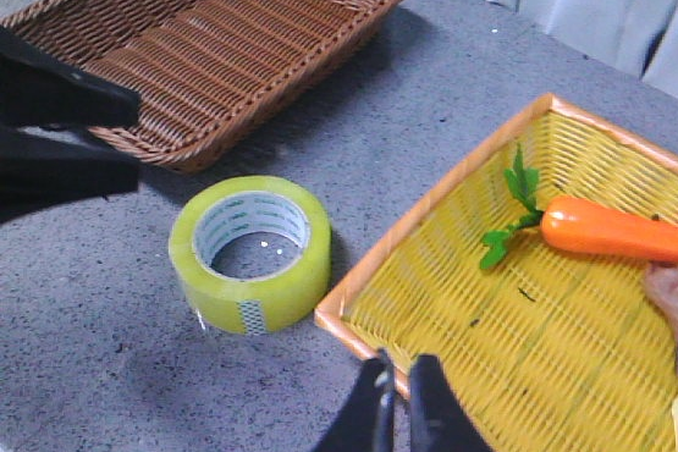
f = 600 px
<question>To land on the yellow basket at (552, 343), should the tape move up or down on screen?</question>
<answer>Down</answer>
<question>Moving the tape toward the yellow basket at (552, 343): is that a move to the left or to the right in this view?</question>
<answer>Right</answer>
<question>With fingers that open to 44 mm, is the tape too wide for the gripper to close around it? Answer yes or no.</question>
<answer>Yes</answer>
